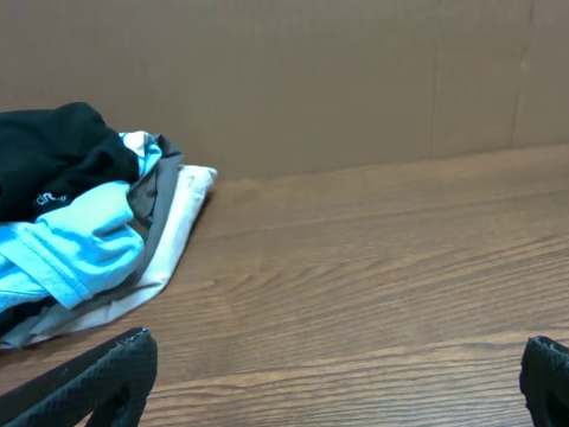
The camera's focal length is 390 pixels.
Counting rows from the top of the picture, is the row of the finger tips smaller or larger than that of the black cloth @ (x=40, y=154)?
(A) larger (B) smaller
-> A
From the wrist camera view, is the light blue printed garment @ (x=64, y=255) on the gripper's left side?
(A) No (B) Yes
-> B
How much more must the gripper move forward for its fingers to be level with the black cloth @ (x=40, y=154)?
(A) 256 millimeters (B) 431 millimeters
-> A
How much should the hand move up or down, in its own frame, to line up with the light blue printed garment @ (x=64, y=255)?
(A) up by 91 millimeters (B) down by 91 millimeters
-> B
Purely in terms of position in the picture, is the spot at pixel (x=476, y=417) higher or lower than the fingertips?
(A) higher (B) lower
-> B
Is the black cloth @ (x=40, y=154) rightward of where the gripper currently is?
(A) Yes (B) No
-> B
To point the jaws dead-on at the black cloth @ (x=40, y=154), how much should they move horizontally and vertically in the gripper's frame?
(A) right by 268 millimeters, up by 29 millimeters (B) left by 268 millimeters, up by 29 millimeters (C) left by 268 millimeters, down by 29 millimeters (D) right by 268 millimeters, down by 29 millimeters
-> C
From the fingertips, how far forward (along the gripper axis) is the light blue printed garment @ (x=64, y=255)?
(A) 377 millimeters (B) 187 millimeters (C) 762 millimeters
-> B
